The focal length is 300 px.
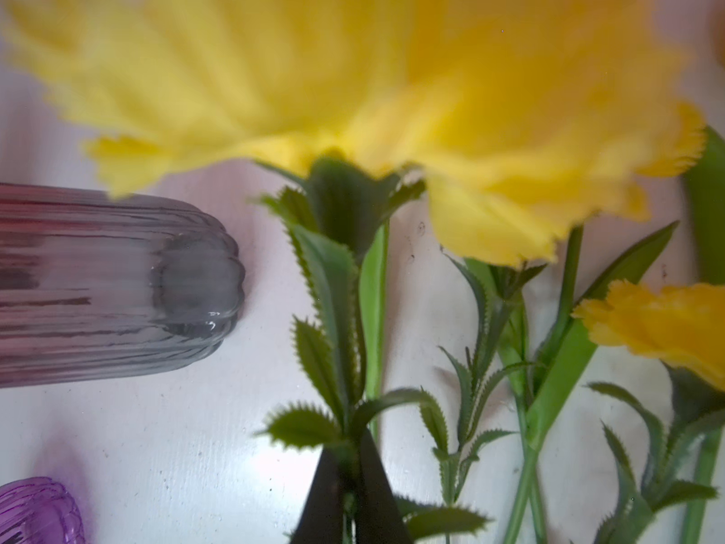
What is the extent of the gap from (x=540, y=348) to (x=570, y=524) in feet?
0.26

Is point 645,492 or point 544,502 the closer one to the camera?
point 645,492

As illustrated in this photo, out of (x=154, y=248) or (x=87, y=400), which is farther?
(x=87, y=400)

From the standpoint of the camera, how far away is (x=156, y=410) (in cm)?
23.3

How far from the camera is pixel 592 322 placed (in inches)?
4.40

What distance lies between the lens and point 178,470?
22.5cm

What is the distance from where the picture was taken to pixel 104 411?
0.820 ft

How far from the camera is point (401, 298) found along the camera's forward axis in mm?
176

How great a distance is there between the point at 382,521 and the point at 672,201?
17.1 centimetres

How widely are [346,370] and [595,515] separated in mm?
151

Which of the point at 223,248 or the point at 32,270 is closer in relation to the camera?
the point at 32,270

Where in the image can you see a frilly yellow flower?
(350, 85)

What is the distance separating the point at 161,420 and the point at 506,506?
0.24m

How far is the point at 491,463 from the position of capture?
0.16 meters

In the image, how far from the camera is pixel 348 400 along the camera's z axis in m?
0.09

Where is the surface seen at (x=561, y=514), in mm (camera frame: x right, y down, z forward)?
(95, 108, 151)

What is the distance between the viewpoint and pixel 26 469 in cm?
28.0

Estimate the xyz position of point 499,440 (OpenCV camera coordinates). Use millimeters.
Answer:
(70, 81, 161)
